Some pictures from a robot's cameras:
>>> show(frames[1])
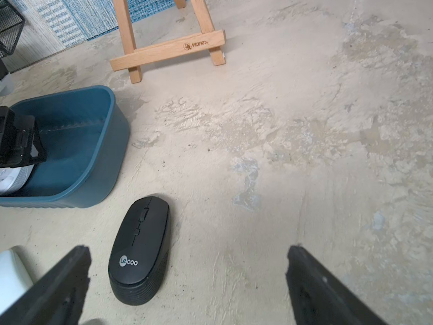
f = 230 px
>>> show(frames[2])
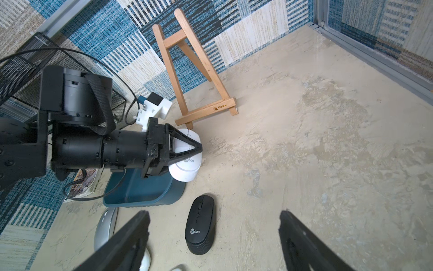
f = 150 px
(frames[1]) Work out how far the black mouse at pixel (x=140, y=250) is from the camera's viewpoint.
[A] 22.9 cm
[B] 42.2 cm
A
